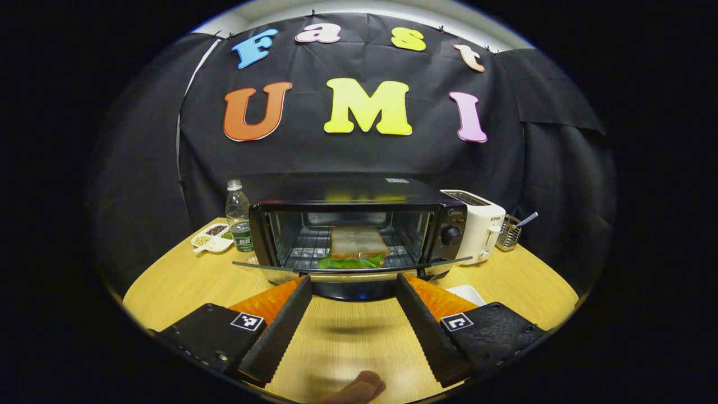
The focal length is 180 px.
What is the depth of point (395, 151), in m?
0.600
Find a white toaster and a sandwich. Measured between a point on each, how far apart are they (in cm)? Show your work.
White toaster: at (484, 217), depth ≈ 29.1 cm
Sandwich: at (360, 250), depth ≈ 28.0 cm
Gap across the image ≈ 25.6 cm
Depth gap = 29.1 − 28.0 = 1.1 cm
Straight-line distance = √(gap across the image² + depth gap²) = √(25.6² + 1.1²) = 25.6 cm
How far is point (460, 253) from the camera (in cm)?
33.9
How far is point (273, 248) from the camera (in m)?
0.242
